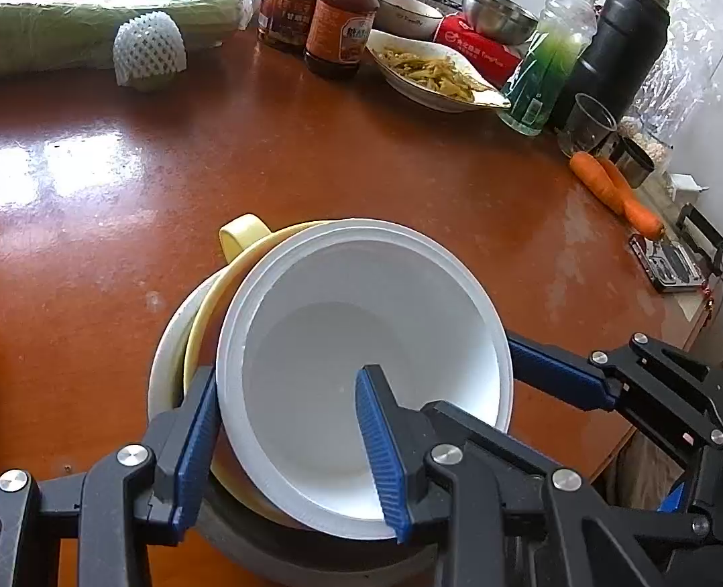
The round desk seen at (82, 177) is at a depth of two hundred fifteen millimetres.
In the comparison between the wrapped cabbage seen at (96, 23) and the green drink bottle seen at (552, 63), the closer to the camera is the wrapped cabbage.
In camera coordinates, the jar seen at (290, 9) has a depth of three hundred fifty-eight millimetres.
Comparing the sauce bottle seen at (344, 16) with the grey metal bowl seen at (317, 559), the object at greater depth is the sauce bottle.
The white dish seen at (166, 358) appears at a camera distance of one hundred thirty-three millimetres.
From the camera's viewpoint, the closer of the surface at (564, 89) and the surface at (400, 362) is the surface at (400, 362).
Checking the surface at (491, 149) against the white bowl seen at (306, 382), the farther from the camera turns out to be the surface at (491, 149).
